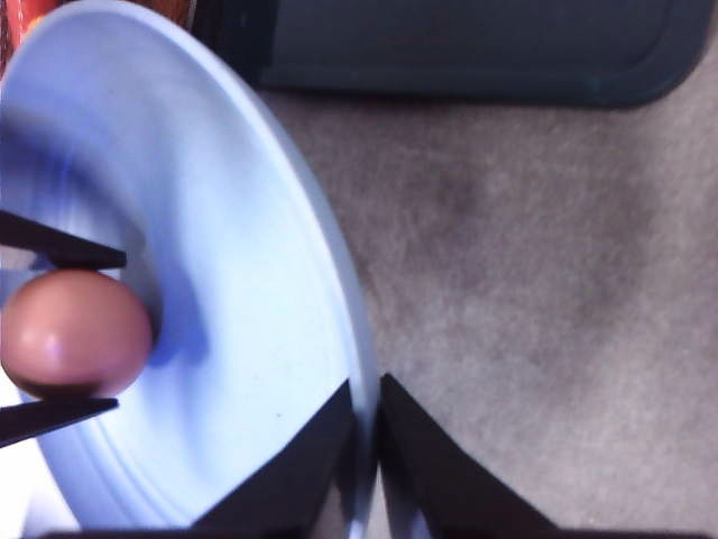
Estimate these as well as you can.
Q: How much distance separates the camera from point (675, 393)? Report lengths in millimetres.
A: About 172 mm.
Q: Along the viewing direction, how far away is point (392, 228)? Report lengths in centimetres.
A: Roughly 23.6 cm from the viewpoint.
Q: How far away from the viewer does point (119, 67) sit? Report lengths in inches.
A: It's about 5.8 in away.
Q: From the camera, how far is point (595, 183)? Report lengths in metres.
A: That's 0.190 m.
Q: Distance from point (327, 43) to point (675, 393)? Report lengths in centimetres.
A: Estimated: 21.8 cm.
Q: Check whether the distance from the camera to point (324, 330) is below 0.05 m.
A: no
